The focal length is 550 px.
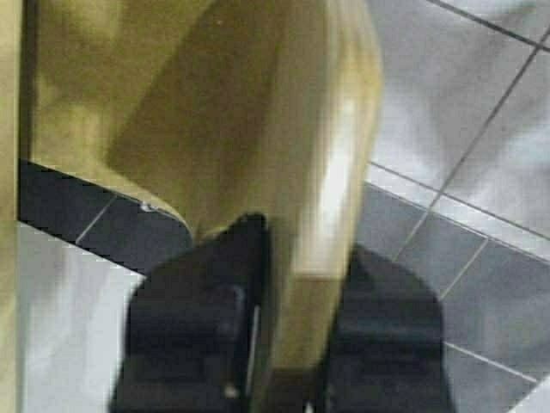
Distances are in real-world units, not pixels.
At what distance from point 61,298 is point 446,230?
0.667 meters

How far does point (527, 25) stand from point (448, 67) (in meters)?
0.119

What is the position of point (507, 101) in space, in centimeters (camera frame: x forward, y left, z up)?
(83.9, -31.4, 13.7)

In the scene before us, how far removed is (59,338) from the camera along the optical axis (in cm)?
86.0

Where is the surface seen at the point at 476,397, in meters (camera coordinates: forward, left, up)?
(1.218, -0.388, -0.452)

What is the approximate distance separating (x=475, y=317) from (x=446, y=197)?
0.941 ft

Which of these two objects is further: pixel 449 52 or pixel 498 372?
pixel 498 372

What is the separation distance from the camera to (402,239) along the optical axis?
3.281 ft

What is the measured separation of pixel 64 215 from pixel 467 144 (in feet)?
2.417

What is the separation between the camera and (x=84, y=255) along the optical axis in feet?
3.268

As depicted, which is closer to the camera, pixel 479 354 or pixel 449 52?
pixel 449 52

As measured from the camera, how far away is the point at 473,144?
2.903 feet

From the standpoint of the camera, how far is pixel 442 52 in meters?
0.806

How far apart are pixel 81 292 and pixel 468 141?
686 mm

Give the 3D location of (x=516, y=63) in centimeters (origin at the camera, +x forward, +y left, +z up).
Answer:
(80.0, -31.2, 18.6)

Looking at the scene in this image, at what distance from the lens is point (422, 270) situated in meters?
1.038

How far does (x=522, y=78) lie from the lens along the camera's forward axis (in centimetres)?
81.4

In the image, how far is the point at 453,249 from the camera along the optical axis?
1.009 metres

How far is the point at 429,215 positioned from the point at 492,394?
0.493 m

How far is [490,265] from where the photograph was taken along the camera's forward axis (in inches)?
39.70
